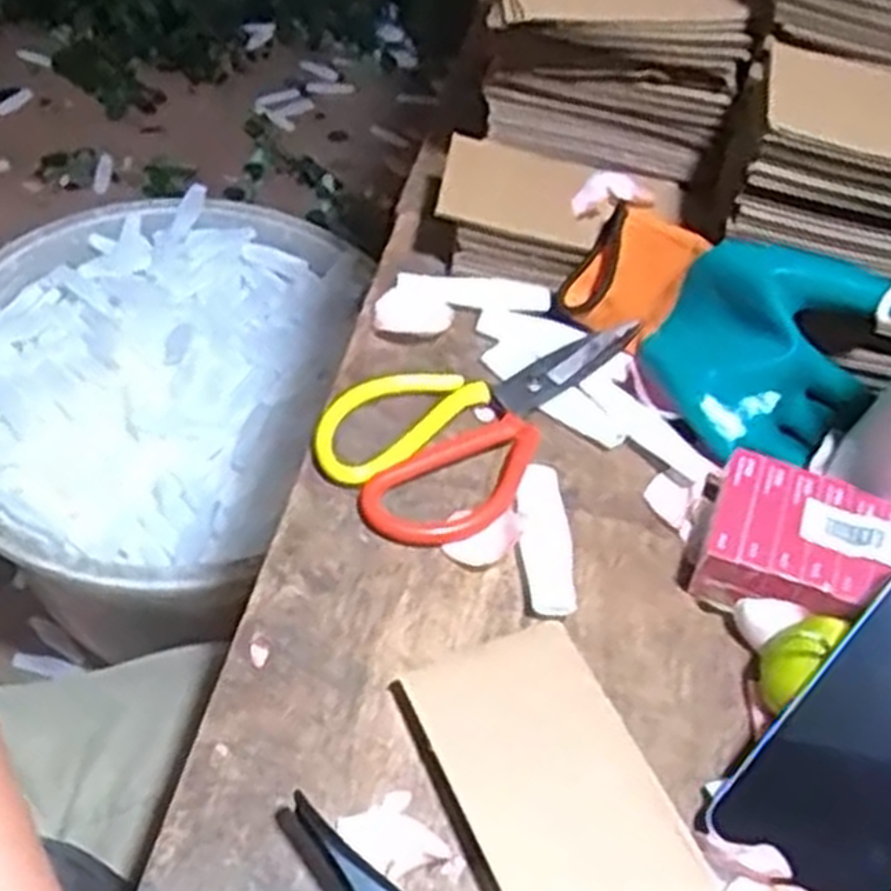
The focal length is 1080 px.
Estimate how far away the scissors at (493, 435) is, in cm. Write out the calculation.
Edges: (322, 412), (629, 345)
Real size across the view ≈ 16.7 cm
Size in the image = √((629 - 322)² + (412 - 345)²) = 314 px
Depth = focal length · real size / size in the image = 1080 · 16.7 / 314 = 57.4 cm
